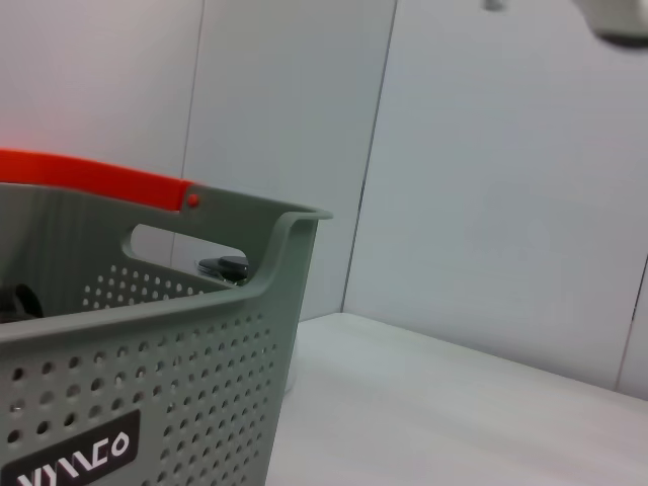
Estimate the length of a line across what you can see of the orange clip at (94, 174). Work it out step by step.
True size ≈ 2.3 cm
Edges: (91, 192), (97, 161)
Size in the image = √((97 - 91)² + (192 - 161)²) = 32 px
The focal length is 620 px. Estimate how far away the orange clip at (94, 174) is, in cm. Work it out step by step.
Depth = focal length · true size / size in the image = 620 · 2.3 / 32 = 44.6 cm
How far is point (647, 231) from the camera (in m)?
0.784
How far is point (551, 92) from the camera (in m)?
0.820
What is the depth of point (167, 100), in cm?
56.6
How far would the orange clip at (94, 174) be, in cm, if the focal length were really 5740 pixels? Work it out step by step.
Depth = focal length · true size / size in the image = 5740 · 2.3 / 32 = 412.6 cm
